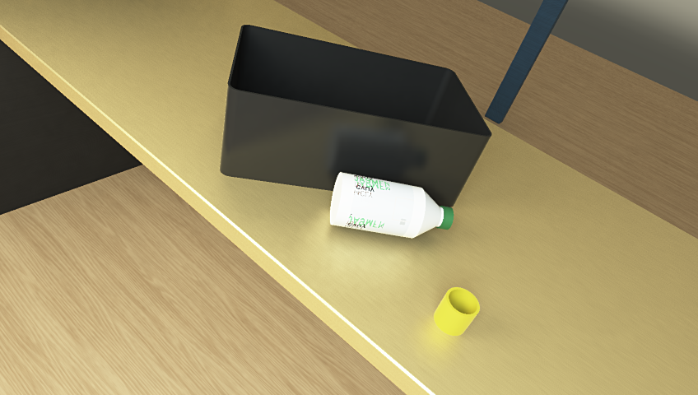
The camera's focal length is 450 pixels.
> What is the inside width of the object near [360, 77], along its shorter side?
Approx. 20.2 centimetres
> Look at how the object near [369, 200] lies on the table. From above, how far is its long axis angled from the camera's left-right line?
Approx. 2°
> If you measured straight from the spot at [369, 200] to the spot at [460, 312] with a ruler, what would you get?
Approx. 16.5 centimetres
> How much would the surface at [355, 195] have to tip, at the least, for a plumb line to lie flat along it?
Approx. 53°
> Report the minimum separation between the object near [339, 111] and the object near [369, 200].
Approx. 2.2 centimetres
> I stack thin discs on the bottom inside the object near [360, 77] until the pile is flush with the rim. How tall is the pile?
Approx. 12.3 centimetres
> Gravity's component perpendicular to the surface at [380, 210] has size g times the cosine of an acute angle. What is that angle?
Approx. 59°
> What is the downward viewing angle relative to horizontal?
Approx. 38°
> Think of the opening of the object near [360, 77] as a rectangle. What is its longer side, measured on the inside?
Approx. 33.9 centimetres
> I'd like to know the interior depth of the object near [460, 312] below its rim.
Approx. 3.2 centimetres
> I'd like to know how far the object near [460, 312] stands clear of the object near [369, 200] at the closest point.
Approx. 9.0 centimetres
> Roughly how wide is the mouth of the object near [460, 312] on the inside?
Approx. 3.2 centimetres
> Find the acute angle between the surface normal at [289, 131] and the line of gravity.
Approx. 90°
